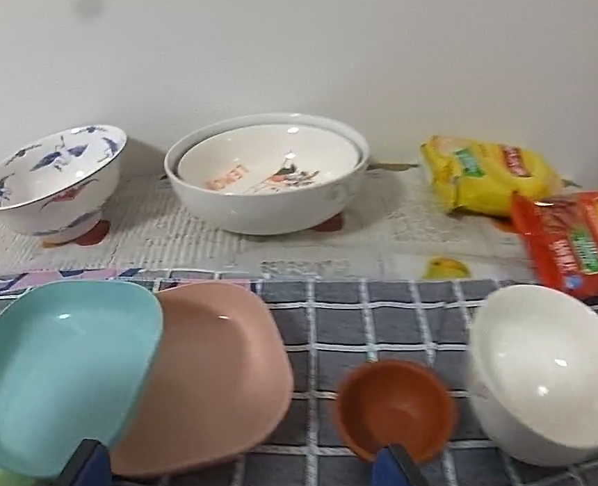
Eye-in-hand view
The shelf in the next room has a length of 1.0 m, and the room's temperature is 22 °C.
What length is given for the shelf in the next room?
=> 1.0 m
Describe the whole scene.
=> Several bowls and plates are set out on a grey checked cloth and on a patterned surface behind it. In front are a light blue plate, a pink plate, a small brown bowl and a white bowl. At the back are more white bowls with printed designs and two shiny packets, one yellow and one red, against a pale wall.
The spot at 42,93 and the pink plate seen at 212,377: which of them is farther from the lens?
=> The spot at 42,93
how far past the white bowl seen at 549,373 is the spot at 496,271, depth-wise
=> Approximately 106 millimetres
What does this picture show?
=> It shows a collection of bowls and plates, along with two colourful packets, laid out in front of a plain wall.
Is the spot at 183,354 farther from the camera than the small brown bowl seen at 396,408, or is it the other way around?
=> The spot at 183,354
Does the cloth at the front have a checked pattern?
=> Yes, it has a checked pattern.
